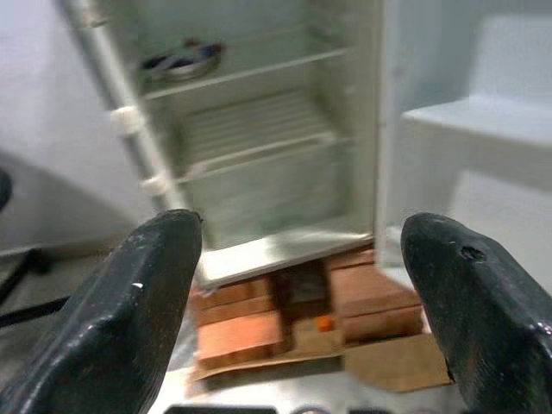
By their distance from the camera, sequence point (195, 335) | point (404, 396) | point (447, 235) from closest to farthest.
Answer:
point (447, 235) → point (404, 396) → point (195, 335)

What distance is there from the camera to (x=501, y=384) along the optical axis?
0.205 ft

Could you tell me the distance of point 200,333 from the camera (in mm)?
863

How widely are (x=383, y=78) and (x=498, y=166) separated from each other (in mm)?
186

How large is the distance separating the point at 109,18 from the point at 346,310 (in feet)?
2.236

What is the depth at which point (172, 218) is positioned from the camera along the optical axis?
8.8 centimetres

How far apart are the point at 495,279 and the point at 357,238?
2.511ft

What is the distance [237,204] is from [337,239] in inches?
9.61

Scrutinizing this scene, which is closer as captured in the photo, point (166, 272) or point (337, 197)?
point (166, 272)

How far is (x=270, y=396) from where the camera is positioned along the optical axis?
2.609 feet

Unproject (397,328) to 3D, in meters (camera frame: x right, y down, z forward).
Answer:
(0.278, 0.274, 0.808)

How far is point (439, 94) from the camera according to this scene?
43.4 cm

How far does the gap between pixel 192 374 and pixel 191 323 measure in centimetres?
14.3

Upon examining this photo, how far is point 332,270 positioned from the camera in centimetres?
81.5

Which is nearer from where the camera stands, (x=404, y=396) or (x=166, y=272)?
(x=166, y=272)

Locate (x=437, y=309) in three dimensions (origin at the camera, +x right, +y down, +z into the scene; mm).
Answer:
(38, 24, 83)

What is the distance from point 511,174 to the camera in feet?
1.471

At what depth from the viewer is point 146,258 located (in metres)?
0.068

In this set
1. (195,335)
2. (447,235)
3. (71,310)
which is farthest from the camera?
(195,335)

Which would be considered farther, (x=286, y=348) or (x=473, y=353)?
(x=286, y=348)

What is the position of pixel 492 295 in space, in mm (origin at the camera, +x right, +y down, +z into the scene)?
(39, 16, 64)

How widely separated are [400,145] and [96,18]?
0.420m

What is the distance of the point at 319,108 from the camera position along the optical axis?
2.618 feet
